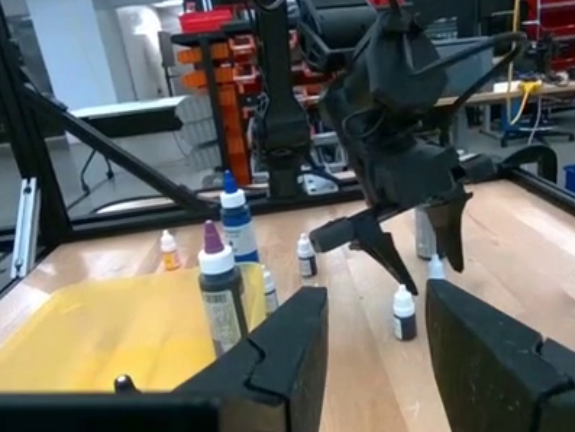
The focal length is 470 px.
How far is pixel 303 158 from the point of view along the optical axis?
29.45 inches

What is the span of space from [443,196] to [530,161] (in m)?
0.43

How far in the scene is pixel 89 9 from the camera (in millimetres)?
4375

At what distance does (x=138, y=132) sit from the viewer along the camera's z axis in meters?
3.67

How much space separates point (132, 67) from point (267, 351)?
16.128 ft

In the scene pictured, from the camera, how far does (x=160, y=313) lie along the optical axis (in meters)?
0.44

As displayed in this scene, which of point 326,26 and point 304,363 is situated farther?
point 326,26

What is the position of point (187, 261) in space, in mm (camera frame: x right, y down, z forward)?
(-127, 59, 620)

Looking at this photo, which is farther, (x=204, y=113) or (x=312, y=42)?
(x=204, y=113)

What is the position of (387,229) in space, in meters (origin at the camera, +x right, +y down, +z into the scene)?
(0.136, 0.018, 0.619)

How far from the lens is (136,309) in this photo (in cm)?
44.0

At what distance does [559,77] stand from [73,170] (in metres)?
3.48

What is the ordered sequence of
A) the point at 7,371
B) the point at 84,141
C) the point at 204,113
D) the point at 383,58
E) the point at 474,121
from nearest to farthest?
1. the point at 383,58
2. the point at 7,371
3. the point at 84,141
4. the point at 204,113
5. the point at 474,121

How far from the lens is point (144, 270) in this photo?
0.61m

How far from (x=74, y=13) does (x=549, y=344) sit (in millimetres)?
5082

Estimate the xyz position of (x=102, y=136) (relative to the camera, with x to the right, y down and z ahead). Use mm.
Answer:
(-273, -117, 721)

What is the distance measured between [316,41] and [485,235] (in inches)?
12.53

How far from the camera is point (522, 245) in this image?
0.51 metres

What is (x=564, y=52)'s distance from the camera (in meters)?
3.39

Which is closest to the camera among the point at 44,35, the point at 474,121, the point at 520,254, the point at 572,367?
the point at 572,367

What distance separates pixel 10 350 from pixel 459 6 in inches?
153.77

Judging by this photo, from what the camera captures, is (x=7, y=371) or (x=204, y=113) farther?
(x=204, y=113)

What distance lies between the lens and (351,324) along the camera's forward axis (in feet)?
1.38
